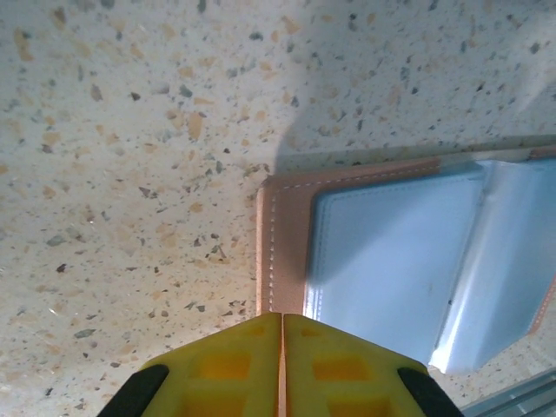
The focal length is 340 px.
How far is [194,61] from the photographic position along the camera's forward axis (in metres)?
0.070

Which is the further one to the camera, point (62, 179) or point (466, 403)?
point (466, 403)

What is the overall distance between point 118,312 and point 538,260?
0.163 meters

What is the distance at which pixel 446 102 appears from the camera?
0.100 metres

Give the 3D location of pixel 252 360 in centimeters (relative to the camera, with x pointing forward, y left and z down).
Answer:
(6.8, 0.5, 3.1)

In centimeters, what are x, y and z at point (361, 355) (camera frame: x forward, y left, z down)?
(6.9, -1.7, 3.0)

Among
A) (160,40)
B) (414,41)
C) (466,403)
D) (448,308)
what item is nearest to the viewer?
(160,40)

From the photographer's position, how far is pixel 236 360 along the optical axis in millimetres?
72

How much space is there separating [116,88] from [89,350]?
2.62 inches

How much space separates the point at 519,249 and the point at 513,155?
0.038 m

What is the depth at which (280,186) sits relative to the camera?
8.7cm

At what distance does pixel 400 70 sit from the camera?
3.53 inches

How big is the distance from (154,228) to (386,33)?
74 millimetres

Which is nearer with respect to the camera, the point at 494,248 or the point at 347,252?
the point at 347,252

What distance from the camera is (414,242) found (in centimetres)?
10.8

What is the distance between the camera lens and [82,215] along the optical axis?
7.3 cm

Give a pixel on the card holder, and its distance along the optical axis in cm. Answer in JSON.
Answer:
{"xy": [282, 252], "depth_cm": 9.4}

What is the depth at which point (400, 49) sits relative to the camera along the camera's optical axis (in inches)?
3.42
